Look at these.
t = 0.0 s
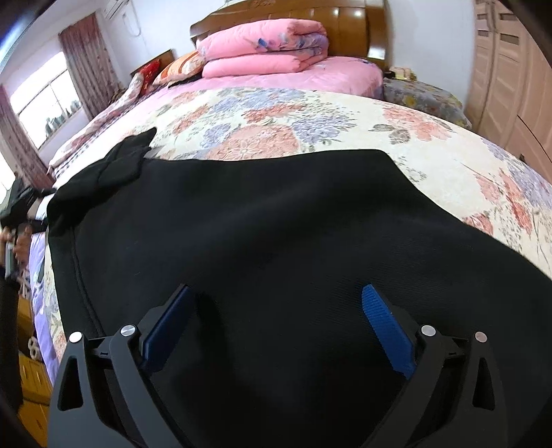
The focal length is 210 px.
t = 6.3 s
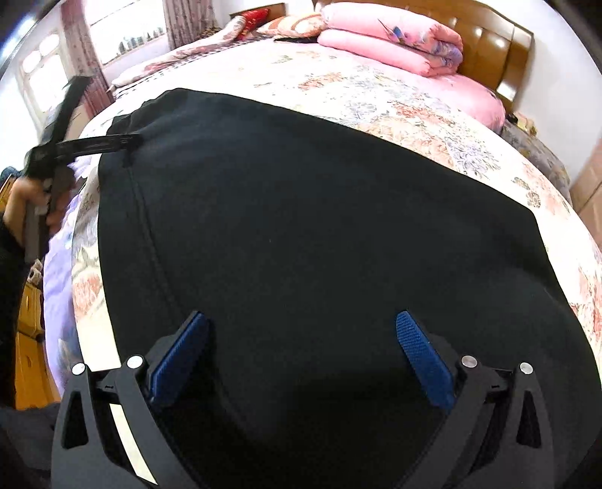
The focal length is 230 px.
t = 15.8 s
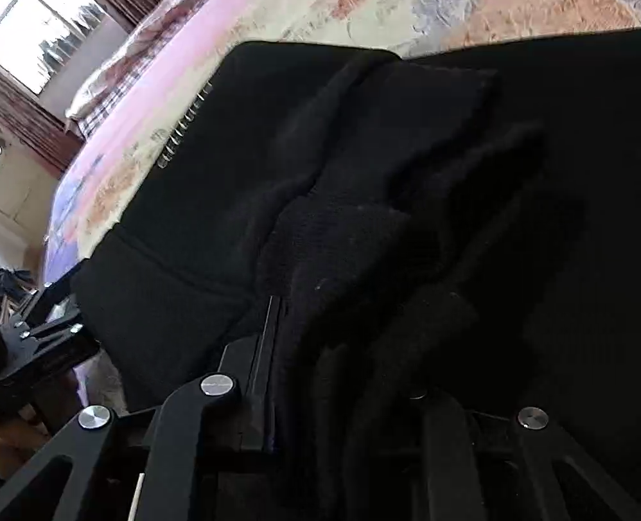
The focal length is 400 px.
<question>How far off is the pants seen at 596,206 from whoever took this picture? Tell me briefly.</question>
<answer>4.2 inches from the camera.</answer>
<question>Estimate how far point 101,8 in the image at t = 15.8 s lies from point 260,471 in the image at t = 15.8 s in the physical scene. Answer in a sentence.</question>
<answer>That's roughly 173.2 inches.</answer>
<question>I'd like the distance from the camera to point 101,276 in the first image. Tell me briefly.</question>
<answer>6.2 inches, roughly.</answer>
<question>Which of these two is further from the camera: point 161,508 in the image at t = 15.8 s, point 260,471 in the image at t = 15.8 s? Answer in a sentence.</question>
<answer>Point 260,471 in the image at t = 15.8 s is deeper.</answer>
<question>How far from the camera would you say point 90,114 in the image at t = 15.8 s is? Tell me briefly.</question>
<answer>92.3 inches from the camera.</answer>
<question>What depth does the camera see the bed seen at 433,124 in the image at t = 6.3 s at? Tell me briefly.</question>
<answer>About 9.5 inches.</answer>
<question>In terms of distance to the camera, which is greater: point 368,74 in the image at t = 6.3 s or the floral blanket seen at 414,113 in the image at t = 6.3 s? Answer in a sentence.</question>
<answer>Point 368,74 in the image at t = 6.3 s sits farther back.</answer>
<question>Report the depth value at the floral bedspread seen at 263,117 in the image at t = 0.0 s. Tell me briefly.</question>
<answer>Depth: 11.6 inches.</answer>
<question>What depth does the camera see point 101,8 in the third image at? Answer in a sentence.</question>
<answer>That's 116.1 inches.</answer>
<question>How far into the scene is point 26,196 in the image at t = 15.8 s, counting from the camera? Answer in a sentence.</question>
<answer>Its depth is about 130.4 inches.</answer>
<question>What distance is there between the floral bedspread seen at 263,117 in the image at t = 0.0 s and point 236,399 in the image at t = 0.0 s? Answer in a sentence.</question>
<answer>They're about 13.2 inches apart.</answer>
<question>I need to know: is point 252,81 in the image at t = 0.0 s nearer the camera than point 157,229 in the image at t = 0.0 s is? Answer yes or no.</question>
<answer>No.</answer>
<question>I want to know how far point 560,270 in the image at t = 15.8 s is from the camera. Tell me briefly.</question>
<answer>4.3 inches from the camera.</answer>
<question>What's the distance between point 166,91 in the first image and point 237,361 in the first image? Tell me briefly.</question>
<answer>Around 68.6 inches.</answer>
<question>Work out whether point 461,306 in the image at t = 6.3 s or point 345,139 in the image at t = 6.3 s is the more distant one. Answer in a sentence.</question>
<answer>Point 345,139 in the image at t = 6.3 s is further.</answer>
